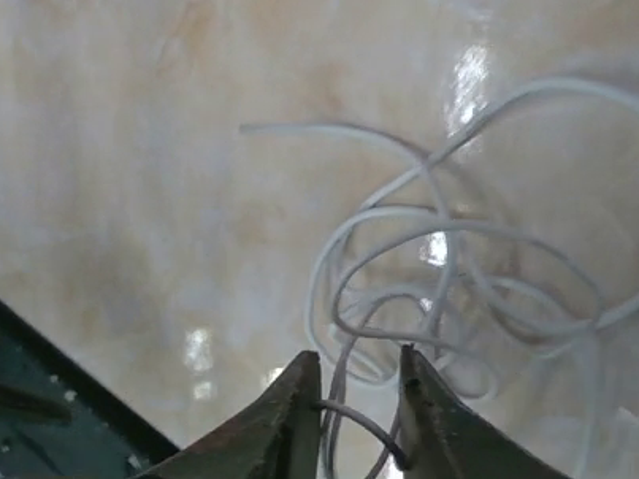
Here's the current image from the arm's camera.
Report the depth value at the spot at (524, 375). Estimated at 6.1 in.
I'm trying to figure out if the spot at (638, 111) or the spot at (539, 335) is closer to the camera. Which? The spot at (638, 111) is closest.
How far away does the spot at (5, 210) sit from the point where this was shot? The spot at (5, 210) sits about 14.6 in away.
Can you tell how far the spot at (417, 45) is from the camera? Close to 6.4 in.
